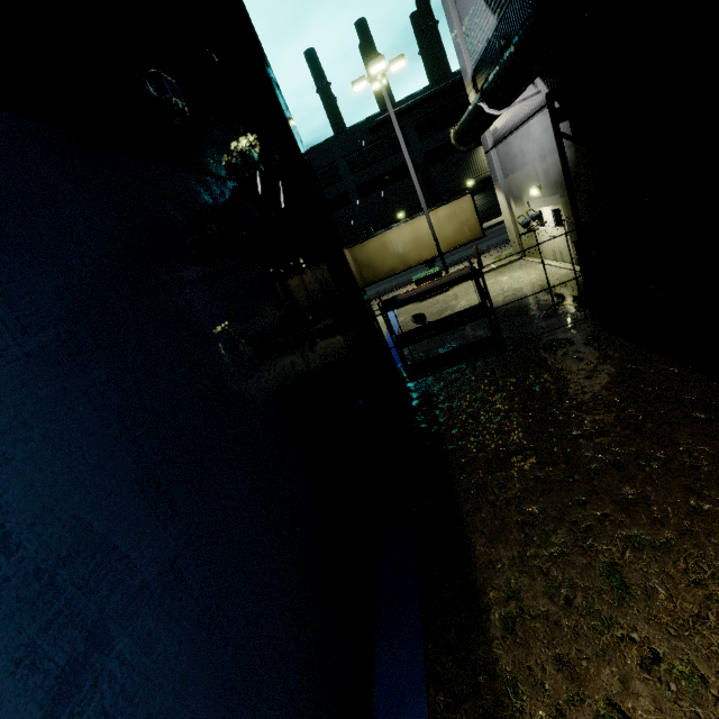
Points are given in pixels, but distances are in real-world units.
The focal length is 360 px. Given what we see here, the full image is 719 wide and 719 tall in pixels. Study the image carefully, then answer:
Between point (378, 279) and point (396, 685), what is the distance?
2130 cm

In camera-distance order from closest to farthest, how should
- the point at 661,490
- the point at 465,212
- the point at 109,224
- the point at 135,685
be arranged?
1. the point at 135,685
2. the point at 109,224
3. the point at 661,490
4. the point at 465,212

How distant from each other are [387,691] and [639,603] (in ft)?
7.81

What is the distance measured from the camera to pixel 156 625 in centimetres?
167

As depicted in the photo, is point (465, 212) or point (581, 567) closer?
point (581, 567)

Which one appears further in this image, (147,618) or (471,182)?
(471,182)

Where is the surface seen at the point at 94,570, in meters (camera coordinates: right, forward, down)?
(-1.11, 1.51, 0.88)

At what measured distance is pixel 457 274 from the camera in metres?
8.80

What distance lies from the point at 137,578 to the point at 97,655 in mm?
295

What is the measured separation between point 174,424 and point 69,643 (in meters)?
1.09

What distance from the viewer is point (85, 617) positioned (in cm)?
142

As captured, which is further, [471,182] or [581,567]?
[471,182]

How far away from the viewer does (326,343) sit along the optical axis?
5.98 metres

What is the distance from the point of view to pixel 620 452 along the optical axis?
4688 millimetres

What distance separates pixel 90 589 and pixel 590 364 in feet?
25.2

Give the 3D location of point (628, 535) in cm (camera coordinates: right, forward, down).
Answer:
(277, 371, 181)

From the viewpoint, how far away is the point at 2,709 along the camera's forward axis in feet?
3.68

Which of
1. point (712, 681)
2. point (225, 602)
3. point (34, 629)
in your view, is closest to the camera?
point (34, 629)

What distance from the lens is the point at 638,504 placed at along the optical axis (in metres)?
3.95

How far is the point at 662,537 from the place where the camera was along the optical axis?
3555 mm

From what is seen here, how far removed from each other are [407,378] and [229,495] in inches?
304

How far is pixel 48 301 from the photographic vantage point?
1.74m

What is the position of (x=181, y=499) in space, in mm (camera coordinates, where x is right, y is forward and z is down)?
(-1018, 2055, 799)
